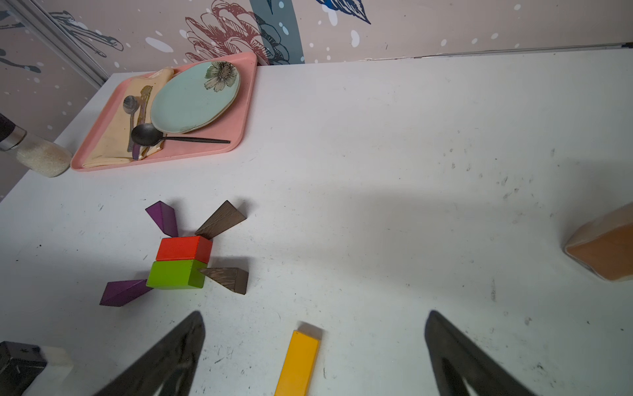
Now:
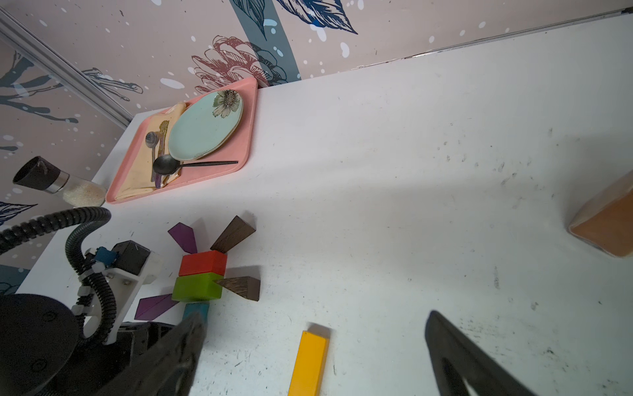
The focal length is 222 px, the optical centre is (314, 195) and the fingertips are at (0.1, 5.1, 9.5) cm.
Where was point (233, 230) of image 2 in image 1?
[221, 216]
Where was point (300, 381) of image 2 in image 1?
[289, 383]
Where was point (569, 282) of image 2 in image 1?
[562, 301]
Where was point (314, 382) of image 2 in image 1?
[304, 385]
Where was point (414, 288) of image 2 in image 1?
[411, 295]
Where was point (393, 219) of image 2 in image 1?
[394, 222]
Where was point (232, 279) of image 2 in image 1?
[218, 269]
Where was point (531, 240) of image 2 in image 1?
[529, 256]
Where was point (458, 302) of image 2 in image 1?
[454, 311]
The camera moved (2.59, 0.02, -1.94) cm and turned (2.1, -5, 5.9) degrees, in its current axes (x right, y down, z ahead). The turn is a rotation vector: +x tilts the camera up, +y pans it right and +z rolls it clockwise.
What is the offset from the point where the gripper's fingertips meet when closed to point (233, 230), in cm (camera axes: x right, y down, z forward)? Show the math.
Match in image 1: (221, 216)
Lens distortion: small
Corrected for the turn = (221, 216) rotated by (-2.1, 5, -5.9) degrees = (246, 232)
Parallax in x = 246 - 233 = 13 px
Pixels from centre = 246 - 314 = -68 px
Depth = (focal length × move right - pixels from centre × move ahead) / parallax = (222 × 2.59 - (-68) × (-1.94)) / 13 = (574.98 - 131.92) / 13 = 443.06 / 13 = 34.1 cm
Right of the camera ≈ -12.5 cm
Down from the camera ≈ 5.0 cm
Offset = (right, down, depth) - fingertips = (-12.5, 5.0, 34.1) - (0.1, 5.1, 9.5) = (-12.6, -0.1, 24.6) cm
Between the fingers? no
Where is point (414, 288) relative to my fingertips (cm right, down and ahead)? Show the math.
Match in image 1: (411, 295)
Lens distortion: small
Corrected for the turn = (411, 295) rotated by (-2.1, 5, -5.9) degrees = (448, 298)
Parallax in x = 448 - 414 = 34 px
Pixels from centre = 448 - 314 = 134 px
Depth = (focal length × move right - pixels from centre × move ahead) / parallax = (222 × 2.59 - 134 × (-1.94)) / 34 = (574.98 - (-259.96)) / 34 = 834.94 / 34 = 24.6 cm
Right of the camera ≈ 11.0 cm
Down from the camera ≈ 9.6 cm
Offset = (right, down, depth) - fingertips = (11.0, 9.6, 24.6) - (0.1, 5.1, 9.5) = (10.9, 4.5, 15.1) cm
Between the fingers? no
